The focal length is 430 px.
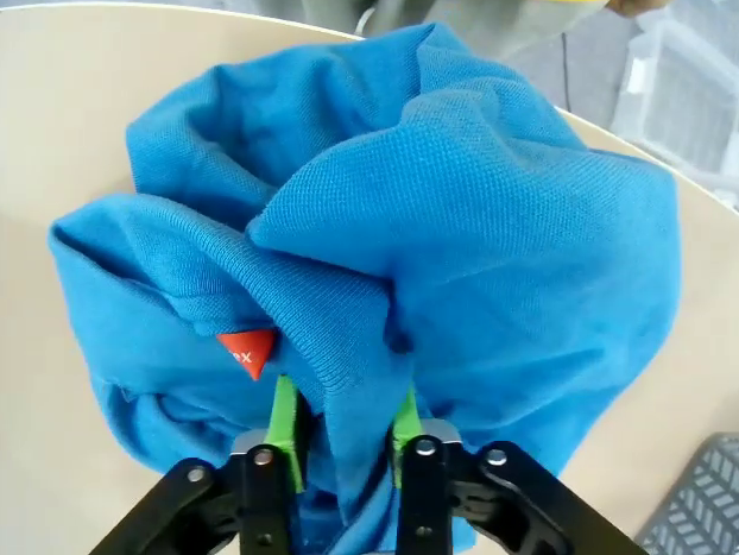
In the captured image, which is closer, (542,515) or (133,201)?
(542,515)

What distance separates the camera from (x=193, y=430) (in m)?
0.142

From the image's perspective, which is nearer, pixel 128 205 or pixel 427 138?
pixel 427 138

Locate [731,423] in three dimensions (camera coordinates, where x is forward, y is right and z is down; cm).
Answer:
(21.5, 25.8, 10.1)

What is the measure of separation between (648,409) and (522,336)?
157 mm

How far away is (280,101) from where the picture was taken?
130 mm

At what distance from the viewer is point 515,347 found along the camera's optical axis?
11.6 centimetres

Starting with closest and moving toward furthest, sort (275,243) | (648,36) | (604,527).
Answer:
(604,527), (275,243), (648,36)

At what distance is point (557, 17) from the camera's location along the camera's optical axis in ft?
0.954

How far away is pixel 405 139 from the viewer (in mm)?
87

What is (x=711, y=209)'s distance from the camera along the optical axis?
173 millimetres

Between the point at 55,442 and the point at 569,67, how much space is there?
1247mm

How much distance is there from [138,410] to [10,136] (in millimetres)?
145

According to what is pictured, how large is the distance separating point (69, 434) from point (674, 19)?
4.908ft

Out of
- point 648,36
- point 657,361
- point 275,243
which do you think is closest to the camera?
point 275,243

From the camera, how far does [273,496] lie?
87 mm

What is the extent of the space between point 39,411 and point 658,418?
358 mm

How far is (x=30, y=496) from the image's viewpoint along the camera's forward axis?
0.203 meters

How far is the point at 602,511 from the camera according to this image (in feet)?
0.736

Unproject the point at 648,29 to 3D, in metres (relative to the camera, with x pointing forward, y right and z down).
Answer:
(0.873, 0.768, -0.694)

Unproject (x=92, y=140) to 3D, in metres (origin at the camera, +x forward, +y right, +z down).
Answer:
(0.151, -0.118, -0.059)

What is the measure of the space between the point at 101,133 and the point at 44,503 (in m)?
0.246

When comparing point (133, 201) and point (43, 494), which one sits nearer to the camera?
point (133, 201)
